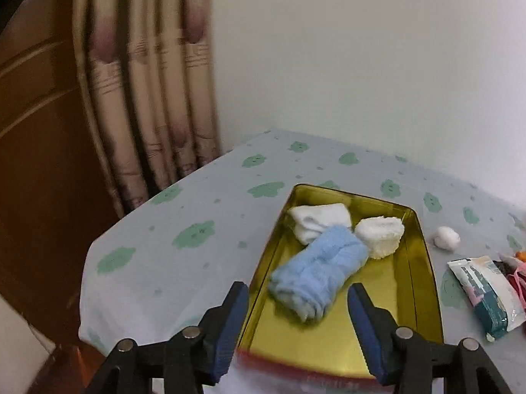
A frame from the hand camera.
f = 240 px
**Question:** What is the distance between the blue cloth located at x=306, y=284 and the white cotton ball located at x=447, y=238, measured point to point? I need it in m. Leave out the unit.
**Answer:** 0.239

**Question:** Tell me the distance from the viewpoint to the white cotton ball located at x=447, y=238. I need it in m. Leave out the unit.
**Answer:** 0.304

**Question:** How much jaw opening does the blue cloth located at x=306, y=284 require? I need it in m. Leave out the unit.
**Answer:** 0.056

